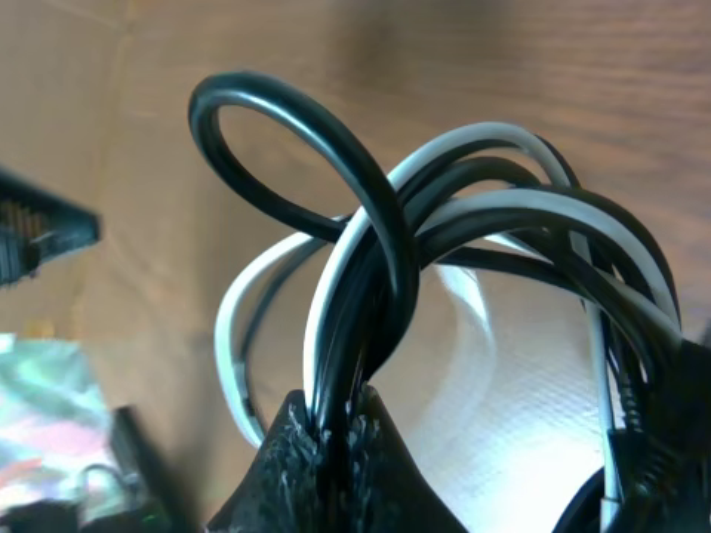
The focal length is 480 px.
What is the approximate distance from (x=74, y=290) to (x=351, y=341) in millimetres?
975

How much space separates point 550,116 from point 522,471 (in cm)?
18.0

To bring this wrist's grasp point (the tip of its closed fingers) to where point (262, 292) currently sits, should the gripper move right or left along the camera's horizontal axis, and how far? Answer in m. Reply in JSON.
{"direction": "left", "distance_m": 0.077}

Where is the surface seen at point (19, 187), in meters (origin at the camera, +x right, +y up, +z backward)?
(-0.165, 0.039, -0.224)

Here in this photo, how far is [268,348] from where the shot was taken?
41.4 cm

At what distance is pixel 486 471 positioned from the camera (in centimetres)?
26.0

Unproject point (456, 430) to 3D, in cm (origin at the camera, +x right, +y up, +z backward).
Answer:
(5.7, -9.2, -27.5)

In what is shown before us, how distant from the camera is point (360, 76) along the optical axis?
358mm

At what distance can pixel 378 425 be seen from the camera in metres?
0.07

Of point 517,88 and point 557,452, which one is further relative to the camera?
point 517,88

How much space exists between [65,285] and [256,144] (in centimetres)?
64.4

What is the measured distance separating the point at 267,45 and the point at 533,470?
42.0 cm

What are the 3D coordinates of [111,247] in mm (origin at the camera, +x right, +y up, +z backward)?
(-404, 31, -768)

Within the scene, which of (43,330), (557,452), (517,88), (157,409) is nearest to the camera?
(557,452)

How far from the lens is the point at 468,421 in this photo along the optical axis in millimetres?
270

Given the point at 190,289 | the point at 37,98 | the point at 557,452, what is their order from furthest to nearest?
the point at 37,98 > the point at 190,289 > the point at 557,452

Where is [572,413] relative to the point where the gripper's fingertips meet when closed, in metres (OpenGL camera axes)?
(0.108, -0.035, -0.137)

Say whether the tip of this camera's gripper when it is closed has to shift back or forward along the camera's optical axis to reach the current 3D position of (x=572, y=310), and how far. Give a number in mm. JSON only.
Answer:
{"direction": "forward", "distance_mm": 141}

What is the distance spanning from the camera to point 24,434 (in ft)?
3.04

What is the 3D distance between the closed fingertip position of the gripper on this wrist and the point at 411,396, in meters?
0.21

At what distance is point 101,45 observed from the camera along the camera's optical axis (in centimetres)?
78.2

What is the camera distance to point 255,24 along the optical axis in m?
0.48

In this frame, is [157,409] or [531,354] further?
[157,409]

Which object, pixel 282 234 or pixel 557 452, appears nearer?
pixel 557 452

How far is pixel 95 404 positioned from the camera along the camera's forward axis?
998 millimetres

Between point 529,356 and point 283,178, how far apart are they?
257 mm

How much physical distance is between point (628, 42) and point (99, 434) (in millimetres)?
1161
